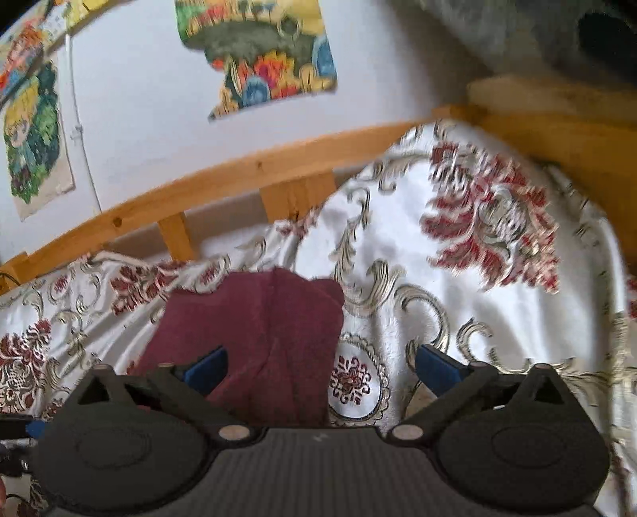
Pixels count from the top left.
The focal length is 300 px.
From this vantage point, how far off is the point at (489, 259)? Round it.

approximately 22 centimeters

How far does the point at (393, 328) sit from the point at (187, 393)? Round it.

approximately 18 centimeters

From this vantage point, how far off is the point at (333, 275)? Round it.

approximately 29 centimeters

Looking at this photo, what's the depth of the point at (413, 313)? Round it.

approximately 22 centimeters

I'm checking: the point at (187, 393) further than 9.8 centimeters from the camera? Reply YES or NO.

NO

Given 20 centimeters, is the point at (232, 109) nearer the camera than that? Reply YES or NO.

NO

